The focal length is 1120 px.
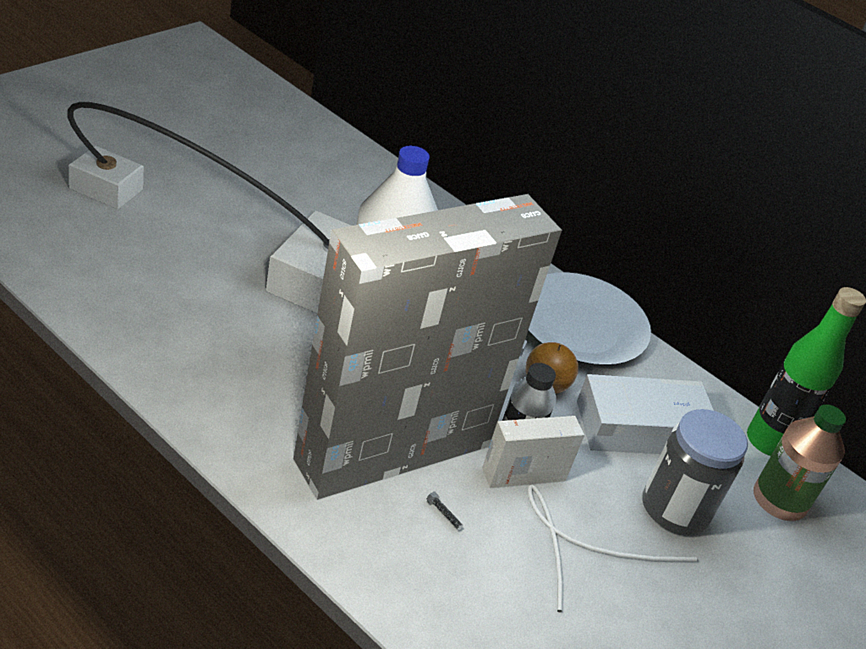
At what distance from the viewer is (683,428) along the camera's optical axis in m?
1.17

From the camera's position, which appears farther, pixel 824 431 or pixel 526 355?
pixel 526 355

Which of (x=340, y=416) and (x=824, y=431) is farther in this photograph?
(x=824, y=431)

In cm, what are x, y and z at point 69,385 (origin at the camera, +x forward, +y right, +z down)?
(201.7, -65.3, 11.0)

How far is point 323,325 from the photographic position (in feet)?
3.46

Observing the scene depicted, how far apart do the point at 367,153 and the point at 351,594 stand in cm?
78.1

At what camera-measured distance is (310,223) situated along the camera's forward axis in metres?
1.36

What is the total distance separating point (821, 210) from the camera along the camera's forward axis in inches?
62.12

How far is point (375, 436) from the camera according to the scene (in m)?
1.14

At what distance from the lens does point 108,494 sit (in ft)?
6.09

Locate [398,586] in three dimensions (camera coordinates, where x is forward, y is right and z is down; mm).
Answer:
(1101, -34, 258)

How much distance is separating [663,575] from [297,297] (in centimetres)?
54.3

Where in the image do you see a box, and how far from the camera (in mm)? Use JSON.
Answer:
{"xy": [419, 338], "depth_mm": 1067}

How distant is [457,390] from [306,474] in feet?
0.59

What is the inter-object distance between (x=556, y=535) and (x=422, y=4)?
3.562 ft

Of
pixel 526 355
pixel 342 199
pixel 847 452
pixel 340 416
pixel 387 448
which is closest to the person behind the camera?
pixel 340 416

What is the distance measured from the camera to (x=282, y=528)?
3.698 ft

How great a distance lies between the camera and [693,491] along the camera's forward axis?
1173mm
